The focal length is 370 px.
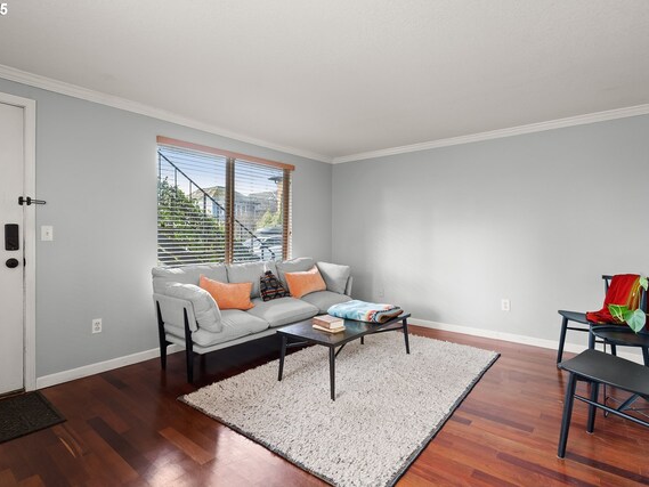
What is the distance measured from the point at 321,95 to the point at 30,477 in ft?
10.2

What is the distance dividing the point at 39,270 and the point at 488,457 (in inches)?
132

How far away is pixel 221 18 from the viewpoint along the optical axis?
2.04m

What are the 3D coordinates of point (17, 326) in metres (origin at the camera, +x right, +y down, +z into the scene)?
(-2.32, 0.63, 2.76)

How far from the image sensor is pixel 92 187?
3.12 m

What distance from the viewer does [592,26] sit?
212 centimetres

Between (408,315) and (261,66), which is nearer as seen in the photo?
(261,66)

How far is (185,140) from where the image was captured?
3795 mm

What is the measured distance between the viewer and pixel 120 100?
10.6ft

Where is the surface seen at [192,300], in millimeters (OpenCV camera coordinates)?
(-1063, 458, 2939)

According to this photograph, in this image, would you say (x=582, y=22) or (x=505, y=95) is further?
(x=505, y=95)

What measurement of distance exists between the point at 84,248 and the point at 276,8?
2.45m

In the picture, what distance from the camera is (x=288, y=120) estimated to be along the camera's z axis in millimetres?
3822

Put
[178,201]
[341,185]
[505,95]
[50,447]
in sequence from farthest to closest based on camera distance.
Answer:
1. [341,185]
2. [178,201]
3. [505,95]
4. [50,447]

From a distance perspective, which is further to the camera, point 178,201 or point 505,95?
point 178,201

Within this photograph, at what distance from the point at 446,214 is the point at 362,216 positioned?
1.25 meters

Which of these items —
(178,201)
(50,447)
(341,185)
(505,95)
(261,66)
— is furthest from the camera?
(341,185)

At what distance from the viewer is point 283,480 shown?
181 centimetres

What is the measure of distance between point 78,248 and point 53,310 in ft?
1.73

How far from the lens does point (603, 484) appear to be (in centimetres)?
179

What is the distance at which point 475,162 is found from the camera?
14.3 feet

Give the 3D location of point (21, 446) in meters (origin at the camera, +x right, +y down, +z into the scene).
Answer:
(-1.73, 1.16, 2.08)

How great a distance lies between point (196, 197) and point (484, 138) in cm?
333
